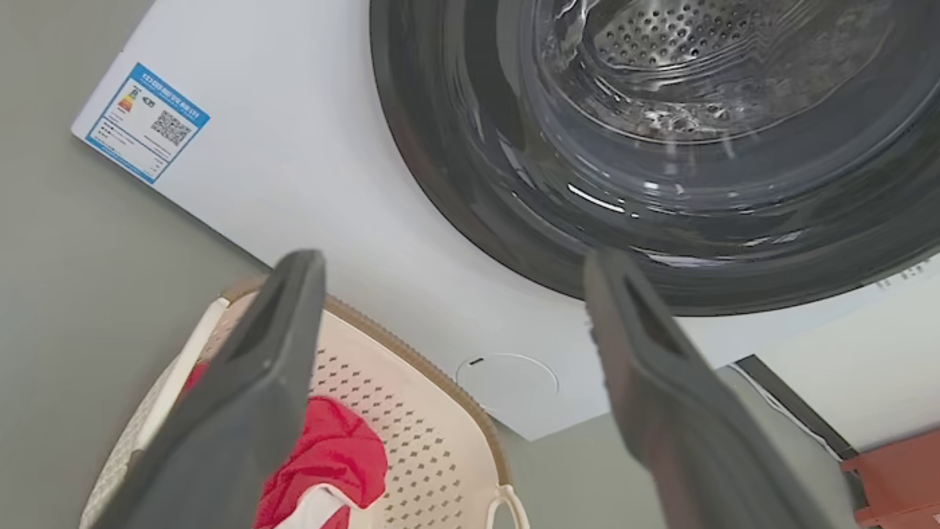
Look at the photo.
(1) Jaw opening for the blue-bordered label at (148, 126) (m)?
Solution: About 0.069 m.
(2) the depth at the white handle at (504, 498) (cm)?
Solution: About 53.4 cm.
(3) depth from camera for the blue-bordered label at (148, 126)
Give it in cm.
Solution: About 55.8 cm.
